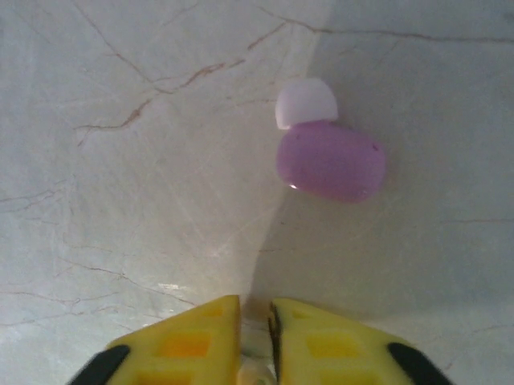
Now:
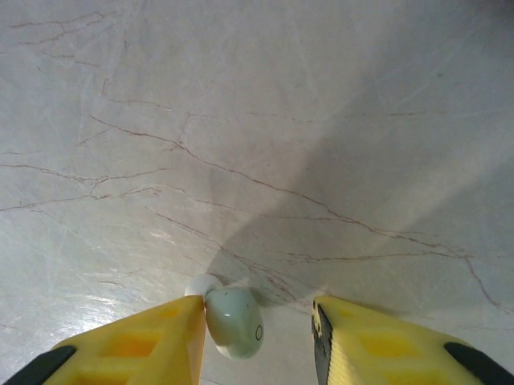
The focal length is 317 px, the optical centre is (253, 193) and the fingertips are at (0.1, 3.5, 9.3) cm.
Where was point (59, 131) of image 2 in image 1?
[41, 268]
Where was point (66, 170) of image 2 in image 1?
[50, 295]
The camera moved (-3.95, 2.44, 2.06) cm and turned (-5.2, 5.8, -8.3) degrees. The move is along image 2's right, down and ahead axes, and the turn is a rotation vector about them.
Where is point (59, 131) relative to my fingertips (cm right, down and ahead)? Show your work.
In image 1: (41, 268)
Lens distortion: small
With the camera's turn undone = (41, 268) rotated by (5.2, -5.8, 8.3) degrees = (-13, 207)
Shift in y = 207 - 131 = 76 px
Pixels from centre = 207 - 193 = 14 px
Depth = (focal length * move down - pixels from centre * move ahead) / shift = (317 * 2.44 - 14 * 2.06) / 76 = (773.48 - 28.84) / 76 = 744.64 / 76 = 9.8 cm
Right of the camera = (x - centre x) * depth / focal length = (59 - 253) * 9.8 / 317 = -6.0 cm
Down from the camera = (y - centre y) * depth / focal length = (131 - 193) * 9.8 / 317 = -1.9 cm
From the fingertips = (right, down, depth) - fingertips = (-6.0, -1.9, 9.8) - (0.1, 3.5, 9.3) = (-6.1, -5.4, 0.5) cm
Between the fingers? no
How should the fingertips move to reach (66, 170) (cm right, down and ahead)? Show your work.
In image 1: (50, 295)
Lens distortion: small
With the camera's turn undone = (50, 295) rotated by (5.2, -5.8, 8.3) degrees = (-5, 237)
Shift in x = -5 - 66 = -71 px
Pixels from centre = -5 - 253 = -258 px
Depth = (focal length * move right - pixels from centre * move ahead) / shift = (317 * (-3.95) - (-258) * 2.06) / (-71) = (-1252.15 - (-531.48)) / (-71) = -720.67 / (-71) = 10.2 cm
Right of the camera = (x - centre x) * depth / focal length = (66 - 253) * 10.2 / 317 = -6.0 cm
Down from the camera = (y - centre y) * depth / focal length = (170 - 193) * 10.2 / 317 = -0.7 cm
From the fingertips = (right, down, depth) - fingertips = (-6.0, -0.7, 10.2) - (0.1, 3.5, 9.3) = (-6.1, -4.2, 0.9) cm
Between the fingers? no
